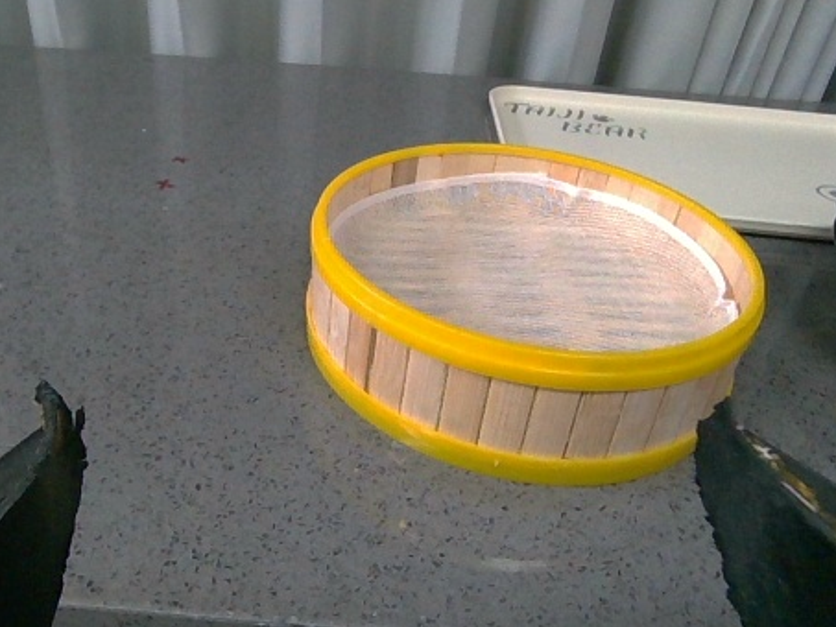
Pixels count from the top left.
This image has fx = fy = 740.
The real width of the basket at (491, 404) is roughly 18cm.
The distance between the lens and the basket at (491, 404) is 30cm.
